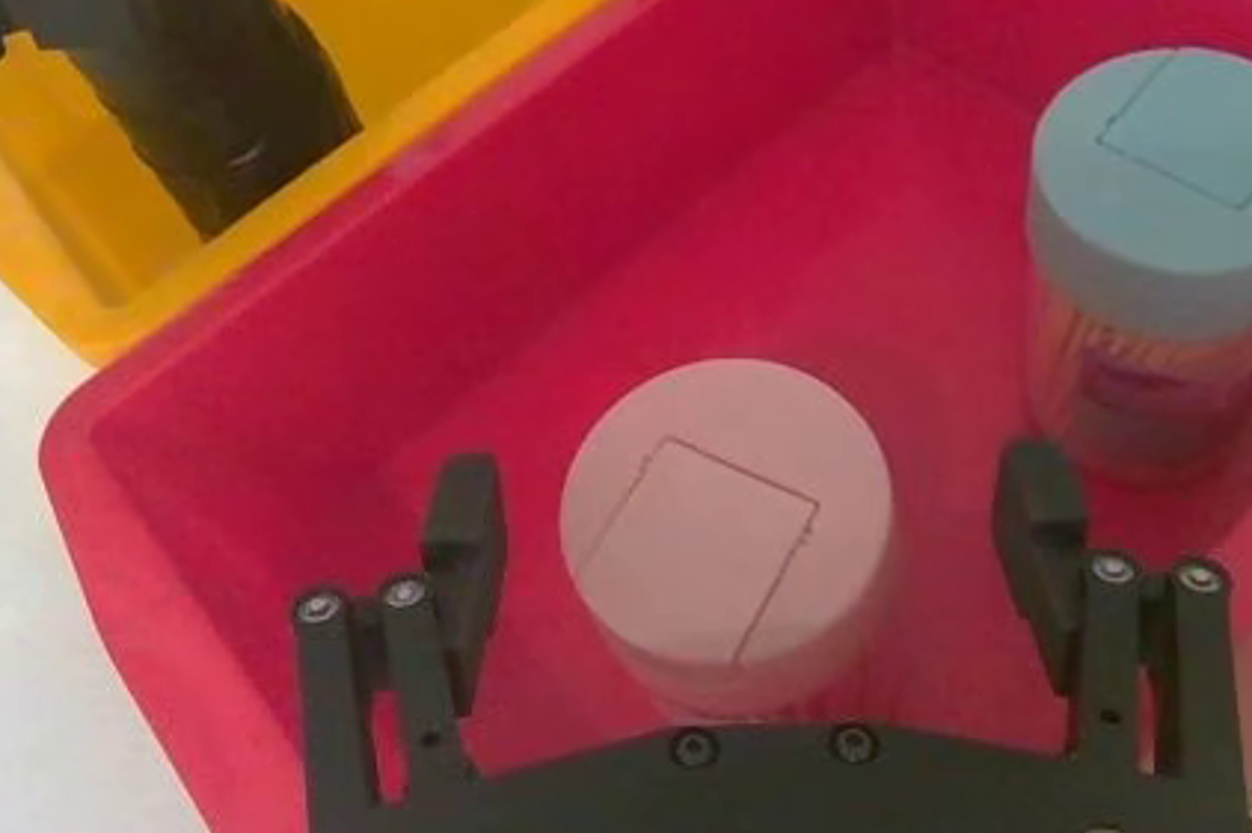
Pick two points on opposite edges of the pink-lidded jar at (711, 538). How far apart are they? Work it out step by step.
True span ≈ 4.7 cm
Edge pixels: (562, 538), (891, 538)
Span in pixels = 891 - 562 = 329 px
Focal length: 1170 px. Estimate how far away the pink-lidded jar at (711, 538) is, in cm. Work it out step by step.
Depth = focal length * true span / span in pixels = 1170 * 4.7 / 329 = 16.7 cm
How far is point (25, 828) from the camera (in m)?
0.252
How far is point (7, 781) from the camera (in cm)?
25.8
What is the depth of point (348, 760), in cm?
12.2
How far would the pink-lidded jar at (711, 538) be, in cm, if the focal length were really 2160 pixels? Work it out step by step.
Depth = focal length * true span / span in pixels = 2160 * 4.7 / 329 = 30.9 cm
